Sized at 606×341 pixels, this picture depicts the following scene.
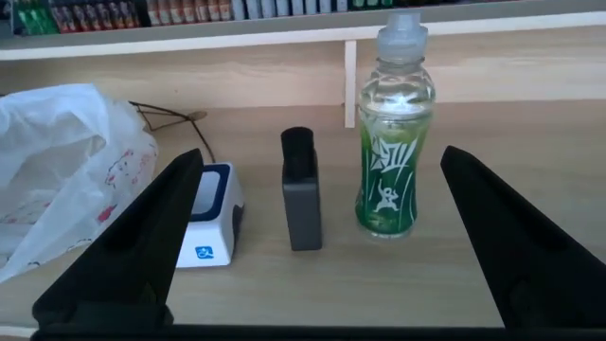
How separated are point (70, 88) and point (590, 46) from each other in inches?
34.28

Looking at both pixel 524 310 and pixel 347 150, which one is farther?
pixel 347 150

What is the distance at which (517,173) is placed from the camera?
449 millimetres

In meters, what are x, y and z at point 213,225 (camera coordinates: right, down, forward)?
(-0.092, 0.058, 0.322)

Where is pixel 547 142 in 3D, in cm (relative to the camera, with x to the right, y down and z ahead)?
(39.7, -4.5, 50.2)

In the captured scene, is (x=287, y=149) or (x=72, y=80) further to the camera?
(x=72, y=80)

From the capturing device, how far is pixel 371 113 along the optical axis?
282mm

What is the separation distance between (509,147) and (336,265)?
0.364 metres

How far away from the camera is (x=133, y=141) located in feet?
1.582

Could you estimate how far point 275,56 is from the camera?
24.78 inches

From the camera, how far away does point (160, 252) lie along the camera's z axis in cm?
8.5

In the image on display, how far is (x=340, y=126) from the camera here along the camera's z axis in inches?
23.51

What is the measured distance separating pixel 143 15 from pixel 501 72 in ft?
2.280

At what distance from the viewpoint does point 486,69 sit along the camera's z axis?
1.867ft

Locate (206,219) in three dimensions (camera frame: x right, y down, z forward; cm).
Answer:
(-10.1, 5.2, 32.8)

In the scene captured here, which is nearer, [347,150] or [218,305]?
[218,305]

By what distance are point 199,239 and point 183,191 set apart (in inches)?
9.58

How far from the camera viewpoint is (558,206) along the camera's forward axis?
0.394 m

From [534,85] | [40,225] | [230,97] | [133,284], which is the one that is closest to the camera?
[133,284]

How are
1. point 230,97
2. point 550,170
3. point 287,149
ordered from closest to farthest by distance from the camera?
point 287,149 → point 550,170 → point 230,97

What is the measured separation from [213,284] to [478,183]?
0.304 metres

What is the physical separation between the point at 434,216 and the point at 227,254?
253 millimetres

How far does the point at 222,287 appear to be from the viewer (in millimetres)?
330
